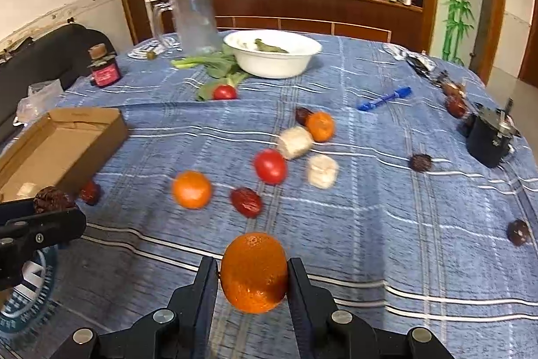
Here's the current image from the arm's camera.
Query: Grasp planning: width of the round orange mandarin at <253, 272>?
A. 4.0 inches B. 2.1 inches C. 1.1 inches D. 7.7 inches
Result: C. 1.1 inches
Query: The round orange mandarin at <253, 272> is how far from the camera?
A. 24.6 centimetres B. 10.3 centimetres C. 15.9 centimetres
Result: B. 10.3 centimetres
